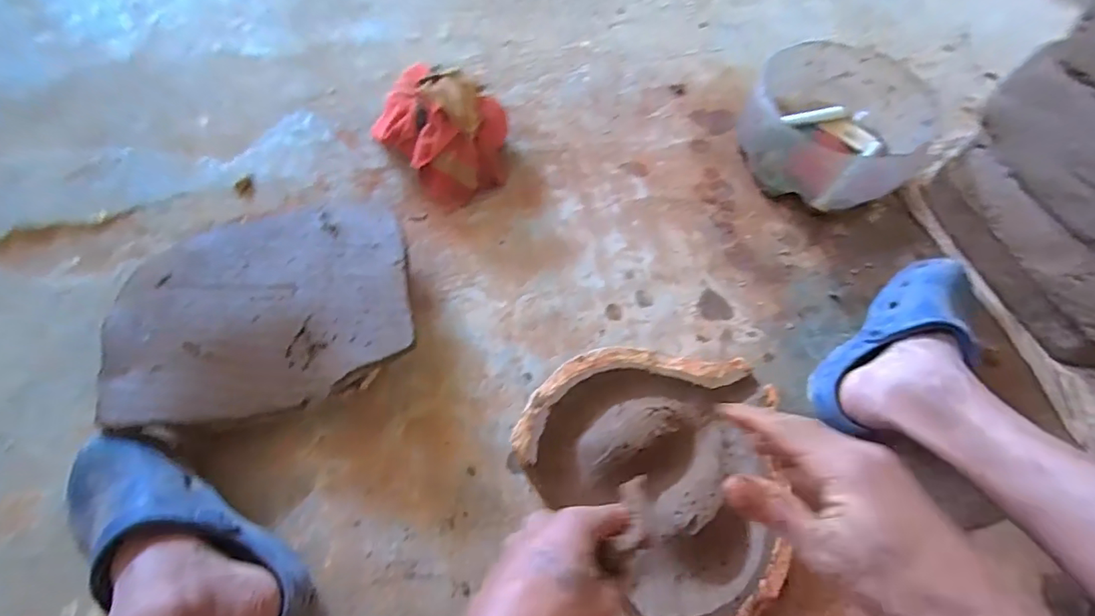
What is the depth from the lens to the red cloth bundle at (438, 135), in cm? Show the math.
Edges: (400, 75), (502, 183)
Real size parallel to the image plane ≈ 21.1 cm
Apparent size = sqrt((502 - 400)^2 + (183 - 75)^2) = 149 px
Focal length ≈ 510 px
Depth = focal length * real size / apparent size = 510 * 21.1 / 149 = 72.2 cm
